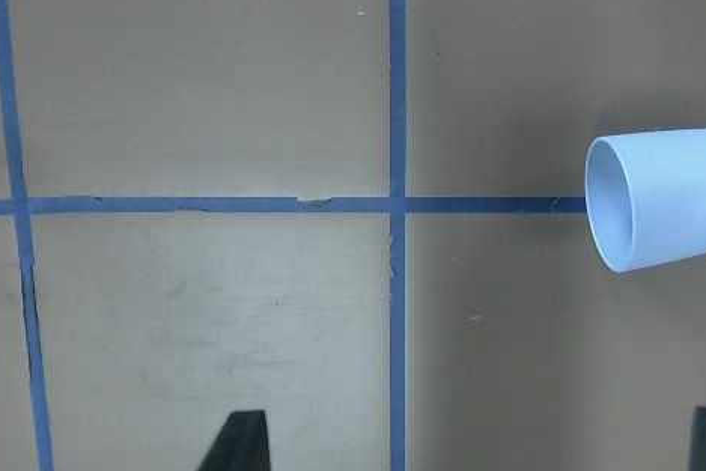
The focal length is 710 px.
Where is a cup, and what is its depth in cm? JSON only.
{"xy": [694, 199], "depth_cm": 37.7}
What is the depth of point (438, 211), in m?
0.450
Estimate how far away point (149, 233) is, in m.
0.453
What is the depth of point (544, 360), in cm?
46.9
